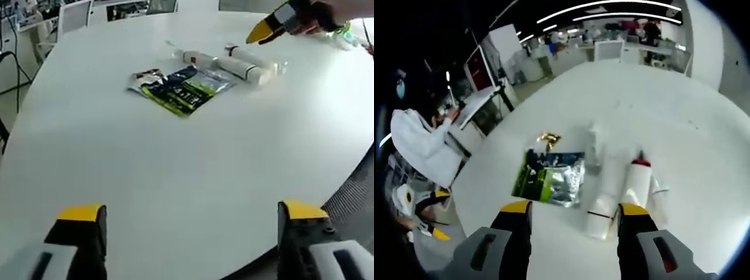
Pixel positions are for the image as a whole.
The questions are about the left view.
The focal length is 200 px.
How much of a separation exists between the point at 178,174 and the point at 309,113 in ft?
0.889

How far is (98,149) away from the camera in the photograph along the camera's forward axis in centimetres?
25.9

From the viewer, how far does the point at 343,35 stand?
735mm

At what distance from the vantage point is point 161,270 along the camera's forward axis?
15.5 centimetres

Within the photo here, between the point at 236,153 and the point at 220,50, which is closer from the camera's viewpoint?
the point at 236,153

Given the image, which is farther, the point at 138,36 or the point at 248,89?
the point at 138,36

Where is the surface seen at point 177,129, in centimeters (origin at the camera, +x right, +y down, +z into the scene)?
(-1.4, -1.6, 28.8)

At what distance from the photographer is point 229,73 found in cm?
41.5

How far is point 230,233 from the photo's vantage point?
7.16 inches

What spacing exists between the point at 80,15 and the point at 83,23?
0.123 meters

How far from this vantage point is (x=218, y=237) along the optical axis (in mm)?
180

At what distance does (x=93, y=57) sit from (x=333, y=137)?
633 mm

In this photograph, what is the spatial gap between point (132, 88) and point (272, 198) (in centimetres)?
31.3

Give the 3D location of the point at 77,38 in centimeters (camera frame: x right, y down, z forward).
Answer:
(-49.8, -43.0, 68.0)

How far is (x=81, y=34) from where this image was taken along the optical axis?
0.728 metres

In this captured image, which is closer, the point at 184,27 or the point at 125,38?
the point at 125,38

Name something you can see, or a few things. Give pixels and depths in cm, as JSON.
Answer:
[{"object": "worktop", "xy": [173, 162], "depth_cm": 24.7}, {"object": "tubes", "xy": [245, 67], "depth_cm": 38.0}]

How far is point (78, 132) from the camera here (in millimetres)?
281
